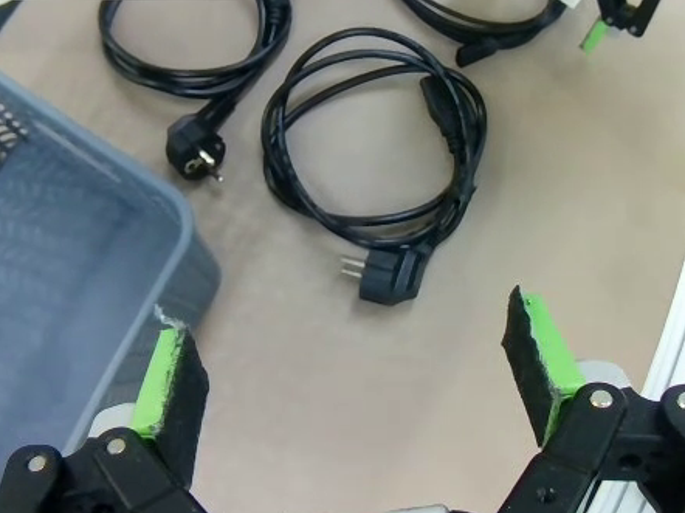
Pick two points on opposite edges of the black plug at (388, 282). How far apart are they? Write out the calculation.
Real size ≈ 3.4 cm
Edge pixels: (386, 250), (391, 304)
Apparent size = √((391 - 386)² + (304 - 250)²) = 54 px
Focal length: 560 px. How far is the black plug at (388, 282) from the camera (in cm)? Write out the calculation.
Distance from the camera = focal length · real size / apparent size = 560 · 3.4 / 54 = 35.3 cm
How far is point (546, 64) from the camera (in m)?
0.43
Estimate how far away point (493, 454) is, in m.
0.34
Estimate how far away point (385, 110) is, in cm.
40.8
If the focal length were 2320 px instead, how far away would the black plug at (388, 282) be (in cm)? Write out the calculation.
Distance from the camera = focal length · real size / apparent size = 2320 · 3.4 / 54 = 146.1 cm
